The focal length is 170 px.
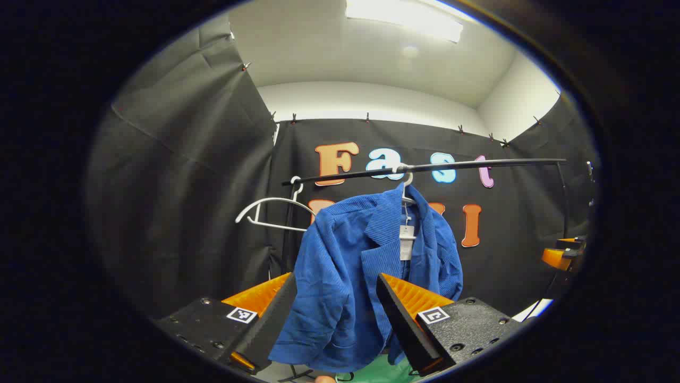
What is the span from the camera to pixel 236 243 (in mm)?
655

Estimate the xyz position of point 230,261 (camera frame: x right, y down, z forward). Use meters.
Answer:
(-0.495, 0.350, 0.588)

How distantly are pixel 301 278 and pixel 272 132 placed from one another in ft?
3.630

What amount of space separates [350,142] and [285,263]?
3.102 ft

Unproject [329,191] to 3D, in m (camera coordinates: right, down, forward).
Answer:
(-0.062, -0.008, 0.941)

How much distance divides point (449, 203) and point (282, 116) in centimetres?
138.8

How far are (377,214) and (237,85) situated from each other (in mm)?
869

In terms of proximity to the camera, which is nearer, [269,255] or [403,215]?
[403,215]

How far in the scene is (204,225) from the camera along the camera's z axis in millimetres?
470

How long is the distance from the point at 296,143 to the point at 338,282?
3.530 ft

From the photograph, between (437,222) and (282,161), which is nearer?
(437,222)

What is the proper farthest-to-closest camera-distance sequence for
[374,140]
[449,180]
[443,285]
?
[374,140] > [449,180] > [443,285]

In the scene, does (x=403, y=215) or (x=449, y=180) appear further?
(x=449, y=180)

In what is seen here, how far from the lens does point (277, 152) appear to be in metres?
1.074

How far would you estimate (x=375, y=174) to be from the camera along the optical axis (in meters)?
0.407

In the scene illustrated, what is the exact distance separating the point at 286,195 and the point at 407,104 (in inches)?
76.27

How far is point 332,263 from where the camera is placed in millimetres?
238

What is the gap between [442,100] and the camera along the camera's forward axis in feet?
5.956

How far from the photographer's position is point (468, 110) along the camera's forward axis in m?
1.821

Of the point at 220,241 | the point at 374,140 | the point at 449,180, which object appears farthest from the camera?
the point at 374,140

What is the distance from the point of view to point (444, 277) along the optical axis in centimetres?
30.6

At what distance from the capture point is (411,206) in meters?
0.371

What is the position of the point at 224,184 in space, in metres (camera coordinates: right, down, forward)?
(-0.491, -0.039, 0.598)
